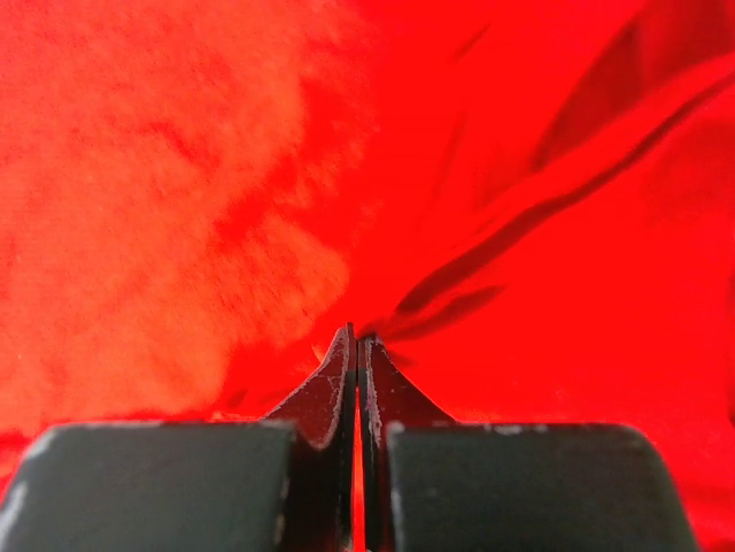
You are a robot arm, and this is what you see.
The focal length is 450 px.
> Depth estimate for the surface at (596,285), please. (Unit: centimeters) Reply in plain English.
About 14.4 cm from the camera.
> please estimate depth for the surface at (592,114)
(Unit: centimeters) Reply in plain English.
Roughly 13.2 cm.
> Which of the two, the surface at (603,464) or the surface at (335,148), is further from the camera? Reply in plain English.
The surface at (335,148) is the more distant one.
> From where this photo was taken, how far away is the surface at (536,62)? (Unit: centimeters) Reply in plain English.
13.0 cm.
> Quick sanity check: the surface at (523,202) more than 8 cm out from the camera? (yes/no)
Yes
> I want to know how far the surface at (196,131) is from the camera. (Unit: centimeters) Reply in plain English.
I'd say 15.7 cm.
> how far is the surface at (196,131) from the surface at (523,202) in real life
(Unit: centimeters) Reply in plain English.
Around 11.4 cm, point to point.
